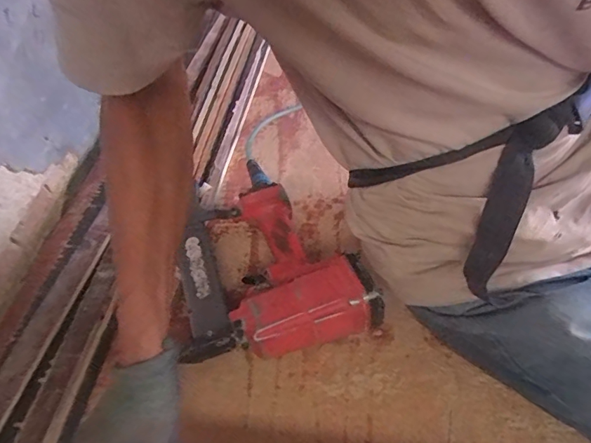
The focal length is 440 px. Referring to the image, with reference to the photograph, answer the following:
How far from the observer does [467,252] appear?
43.2cm

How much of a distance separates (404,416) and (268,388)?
0.493 ft

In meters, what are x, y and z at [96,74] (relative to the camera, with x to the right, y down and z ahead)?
(-0.127, -0.094, 0.283)

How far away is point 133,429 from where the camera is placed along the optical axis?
0.344 meters

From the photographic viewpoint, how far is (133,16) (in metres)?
0.276

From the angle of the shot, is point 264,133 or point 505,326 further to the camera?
point 264,133

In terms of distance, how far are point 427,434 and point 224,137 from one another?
607 mm

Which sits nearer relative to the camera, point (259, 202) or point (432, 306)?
point (432, 306)

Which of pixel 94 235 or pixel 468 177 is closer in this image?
pixel 468 177

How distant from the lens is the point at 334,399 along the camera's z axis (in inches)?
19.02

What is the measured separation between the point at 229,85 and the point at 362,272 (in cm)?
61.3

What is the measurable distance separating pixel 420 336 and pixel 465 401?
84mm

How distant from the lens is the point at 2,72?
0.668 metres

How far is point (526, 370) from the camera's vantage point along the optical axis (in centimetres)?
42.7

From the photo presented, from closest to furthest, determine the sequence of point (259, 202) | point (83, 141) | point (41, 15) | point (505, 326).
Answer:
point (505, 326)
point (259, 202)
point (41, 15)
point (83, 141)

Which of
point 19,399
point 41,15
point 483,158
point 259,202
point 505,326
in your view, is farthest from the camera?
point 41,15

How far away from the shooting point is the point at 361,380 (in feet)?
1.627

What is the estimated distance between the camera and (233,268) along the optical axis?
626 mm

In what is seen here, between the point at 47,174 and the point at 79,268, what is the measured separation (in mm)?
249

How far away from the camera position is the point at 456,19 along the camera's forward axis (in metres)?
0.251

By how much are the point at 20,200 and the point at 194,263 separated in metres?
0.331

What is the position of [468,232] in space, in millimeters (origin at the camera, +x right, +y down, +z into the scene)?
(164, 10, 418)

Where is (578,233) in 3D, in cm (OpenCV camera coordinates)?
(26.8, 1.1, 41.9)
